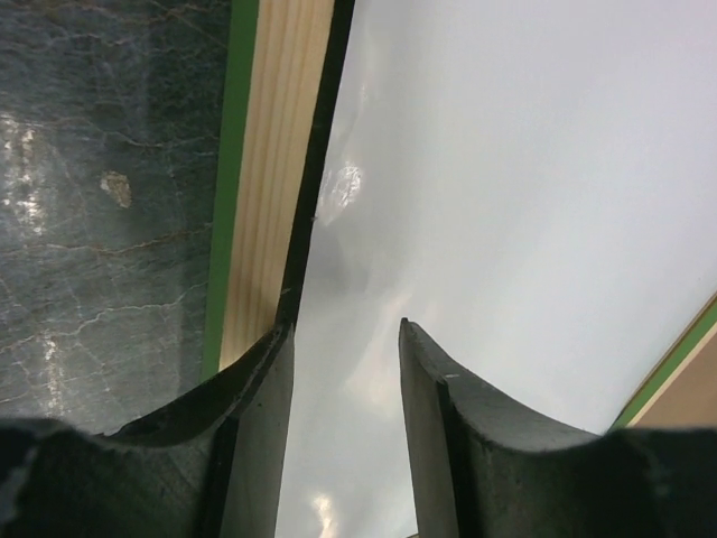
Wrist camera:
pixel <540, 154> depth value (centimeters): 17
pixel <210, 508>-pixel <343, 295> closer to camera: pixel <210, 508>
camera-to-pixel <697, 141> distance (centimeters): 21
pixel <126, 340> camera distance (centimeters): 15
